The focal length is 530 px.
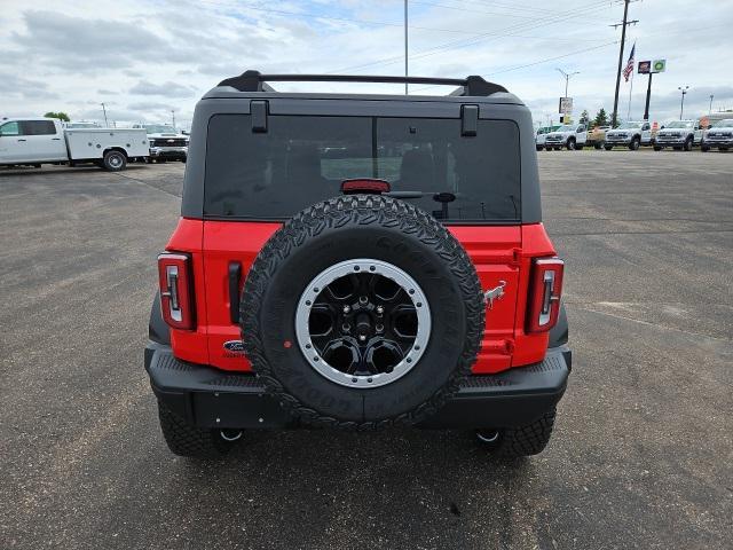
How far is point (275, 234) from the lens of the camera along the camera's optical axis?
6.53 ft

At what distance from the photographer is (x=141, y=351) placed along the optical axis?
4387 millimetres

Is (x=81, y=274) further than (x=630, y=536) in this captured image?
Yes

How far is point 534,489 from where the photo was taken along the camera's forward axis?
269 centimetres

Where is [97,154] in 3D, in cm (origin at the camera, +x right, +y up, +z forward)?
(-1091, 491, 2134)

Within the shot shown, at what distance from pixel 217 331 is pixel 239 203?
22.8 inches

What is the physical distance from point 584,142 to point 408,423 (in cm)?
4090

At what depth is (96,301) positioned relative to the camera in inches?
227

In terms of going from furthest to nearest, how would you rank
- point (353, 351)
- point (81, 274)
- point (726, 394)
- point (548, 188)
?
point (548, 188)
point (81, 274)
point (726, 394)
point (353, 351)

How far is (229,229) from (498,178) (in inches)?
48.6

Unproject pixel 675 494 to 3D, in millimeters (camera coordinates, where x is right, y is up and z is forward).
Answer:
(1553, -1104, 2643)

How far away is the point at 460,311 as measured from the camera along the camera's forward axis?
6.47ft

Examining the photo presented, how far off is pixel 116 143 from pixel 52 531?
22.1m

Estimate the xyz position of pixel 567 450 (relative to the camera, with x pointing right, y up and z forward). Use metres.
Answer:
(1.16, -1.02, 3.03)

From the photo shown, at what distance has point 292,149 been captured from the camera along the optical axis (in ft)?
7.73

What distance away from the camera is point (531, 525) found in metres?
2.43

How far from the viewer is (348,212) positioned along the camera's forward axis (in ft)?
6.35

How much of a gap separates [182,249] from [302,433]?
4.74 ft

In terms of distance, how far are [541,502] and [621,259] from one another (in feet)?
19.5

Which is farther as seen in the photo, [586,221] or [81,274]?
[586,221]

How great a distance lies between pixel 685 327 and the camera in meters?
5.03

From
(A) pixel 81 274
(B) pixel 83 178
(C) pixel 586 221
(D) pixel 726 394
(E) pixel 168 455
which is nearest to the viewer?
(E) pixel 168 455

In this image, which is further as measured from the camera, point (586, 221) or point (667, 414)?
point (586, 221)
